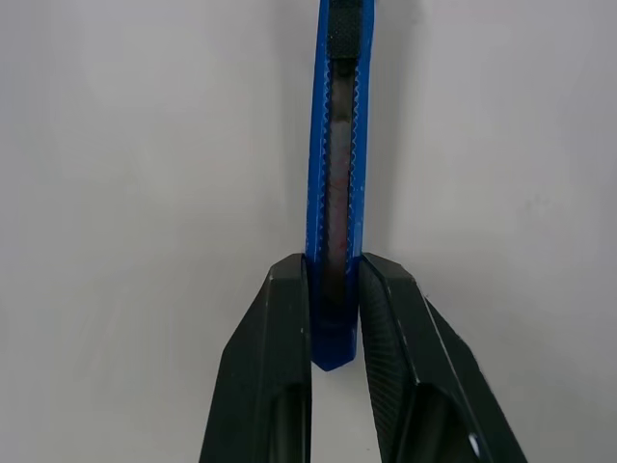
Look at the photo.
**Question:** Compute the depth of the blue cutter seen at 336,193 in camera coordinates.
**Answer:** Close to 9.3 cm.

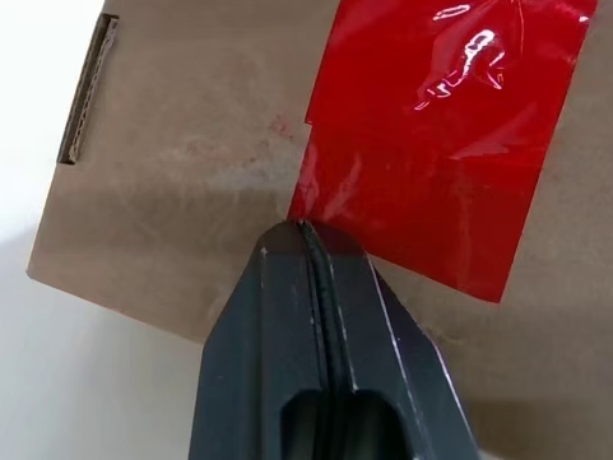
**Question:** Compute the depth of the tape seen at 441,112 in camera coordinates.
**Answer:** Close to 9.2 cm.

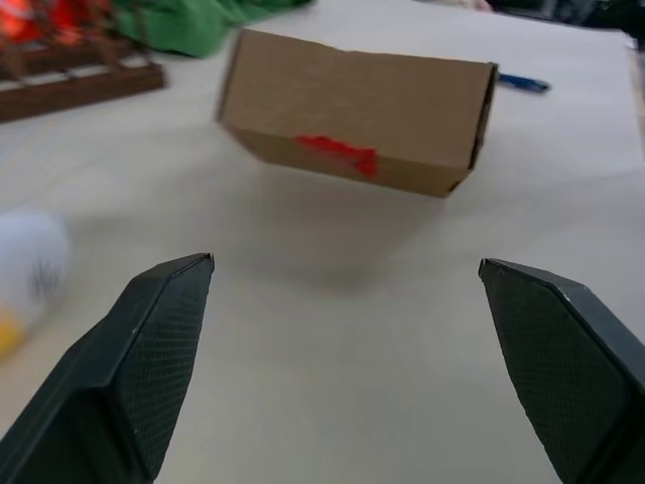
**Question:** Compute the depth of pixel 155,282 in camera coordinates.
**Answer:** Close to 7.5 cm.

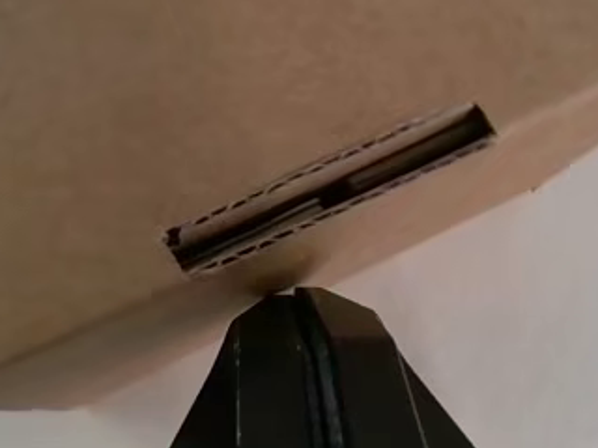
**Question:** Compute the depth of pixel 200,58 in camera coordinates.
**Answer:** Close to 7.3 cm.

